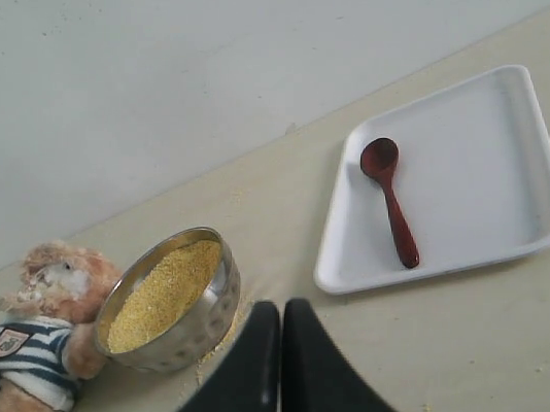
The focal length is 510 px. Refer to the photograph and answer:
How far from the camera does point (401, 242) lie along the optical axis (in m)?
0.402

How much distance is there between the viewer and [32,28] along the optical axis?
66.1cm

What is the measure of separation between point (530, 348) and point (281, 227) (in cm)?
29.0

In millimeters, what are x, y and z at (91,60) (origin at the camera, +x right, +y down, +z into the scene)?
(-244, -194, 681)

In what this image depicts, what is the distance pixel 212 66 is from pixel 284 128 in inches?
5.14

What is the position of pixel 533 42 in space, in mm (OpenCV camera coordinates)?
(275, -174, 540)

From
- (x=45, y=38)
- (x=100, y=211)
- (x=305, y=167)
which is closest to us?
(x=305, y=167)

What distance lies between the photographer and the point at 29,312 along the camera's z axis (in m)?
0.500

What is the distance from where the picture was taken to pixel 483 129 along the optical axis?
46.9 cm

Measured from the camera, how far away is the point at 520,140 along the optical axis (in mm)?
428

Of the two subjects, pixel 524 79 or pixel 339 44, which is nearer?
pixel 524 79

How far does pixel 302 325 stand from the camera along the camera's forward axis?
10.2 cm

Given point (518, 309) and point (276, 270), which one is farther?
point (276, 270)

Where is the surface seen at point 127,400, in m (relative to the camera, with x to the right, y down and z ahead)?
(-0.132, 0.174, 0.461)

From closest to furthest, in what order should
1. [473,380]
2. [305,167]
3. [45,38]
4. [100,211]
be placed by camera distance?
[473,380] < [305,167] < [45,38] < [100,211]

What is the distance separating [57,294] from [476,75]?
19.00 inches

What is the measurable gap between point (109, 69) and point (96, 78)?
0.087ft

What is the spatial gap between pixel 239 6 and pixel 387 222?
1.104ft

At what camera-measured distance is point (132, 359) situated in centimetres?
40.5

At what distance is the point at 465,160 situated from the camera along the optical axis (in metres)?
0.449

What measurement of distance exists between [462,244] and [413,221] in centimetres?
5.7

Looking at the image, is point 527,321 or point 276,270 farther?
point 276,270

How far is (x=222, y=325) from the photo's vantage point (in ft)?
1.386
